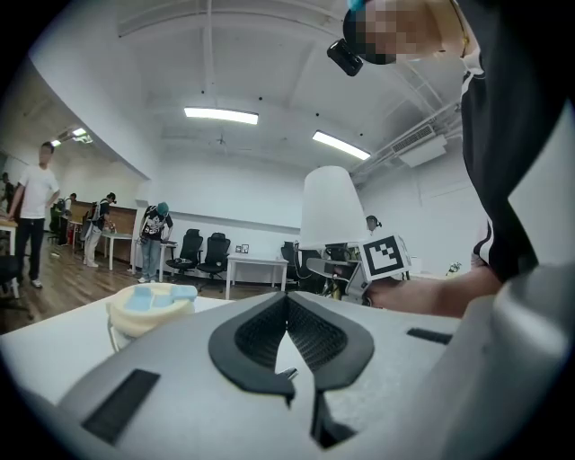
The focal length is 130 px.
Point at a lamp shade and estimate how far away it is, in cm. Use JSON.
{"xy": [332, 213], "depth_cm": 24.5}
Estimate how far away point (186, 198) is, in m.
2.66
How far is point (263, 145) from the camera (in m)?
2.85
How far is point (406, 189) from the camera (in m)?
2.46
